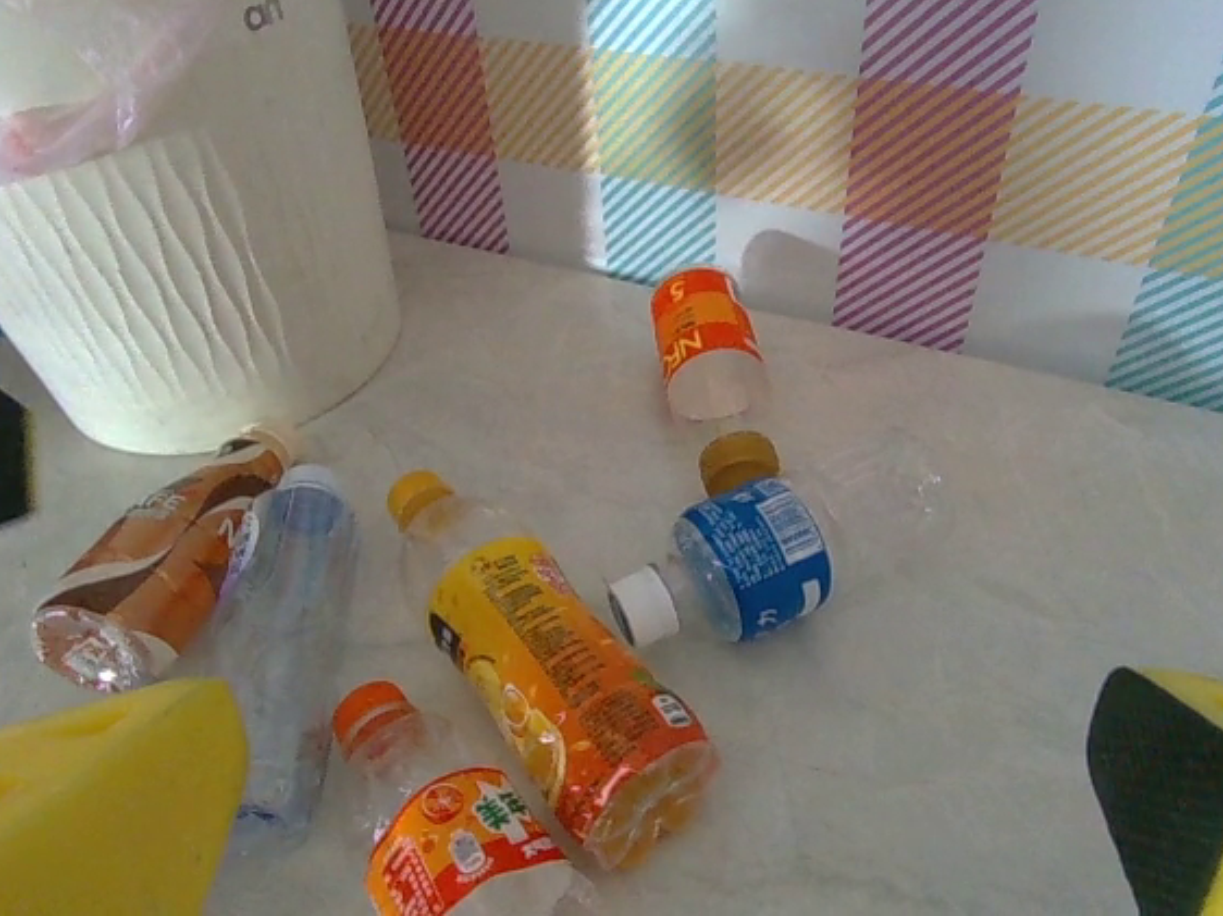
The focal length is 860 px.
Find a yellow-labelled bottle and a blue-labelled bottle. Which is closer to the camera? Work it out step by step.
Yellow-labelled bottle: at (612, 747), depth ~ 29.1 cm
Blue-labelled bottle: at (743, 573), depth ~ 35.6 cm
Comparison: 29.1 < 35.6
Closer: yellow-labelled bottle
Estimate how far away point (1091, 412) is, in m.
0.502
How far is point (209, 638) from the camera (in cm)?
35.5
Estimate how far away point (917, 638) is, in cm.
38.9
